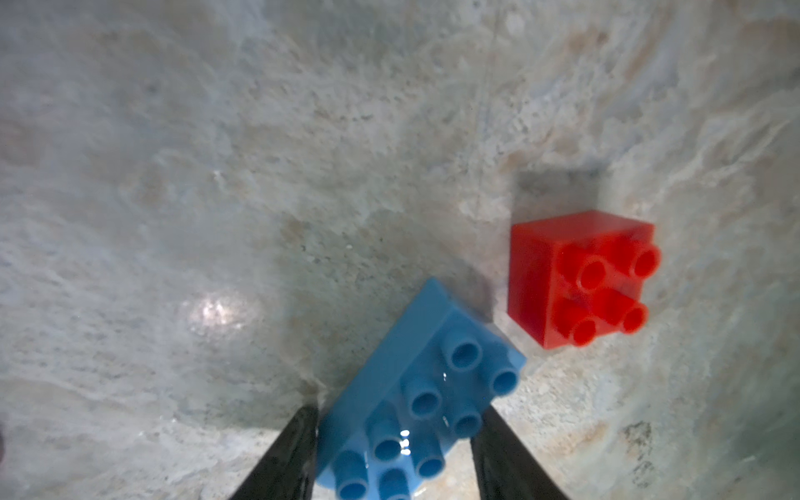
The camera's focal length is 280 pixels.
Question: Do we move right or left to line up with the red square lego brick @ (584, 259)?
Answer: right

